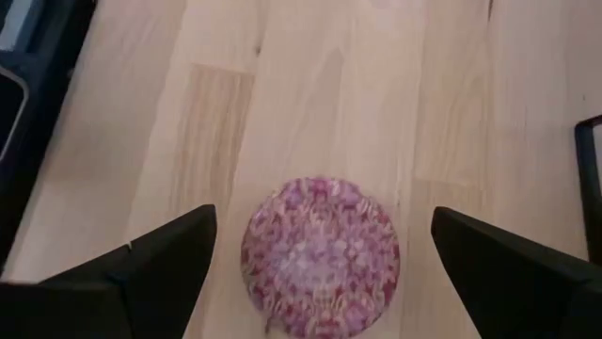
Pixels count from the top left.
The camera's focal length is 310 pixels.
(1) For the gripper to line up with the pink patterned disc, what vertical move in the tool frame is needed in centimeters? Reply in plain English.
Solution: Aligning the fingers with the pink patterned disc, as seen in the wrist camera, takes a vertical move of 1.3 centimeters down.
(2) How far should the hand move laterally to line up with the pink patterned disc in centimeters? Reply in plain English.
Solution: The side-to-side move that centers the gripper on the pink patterned disc is 0.3 centimeters to the left.
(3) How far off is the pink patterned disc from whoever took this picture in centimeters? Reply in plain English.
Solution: Relative to the camera, the pink patterned disc sits at a depth of 11.4 centimeters.
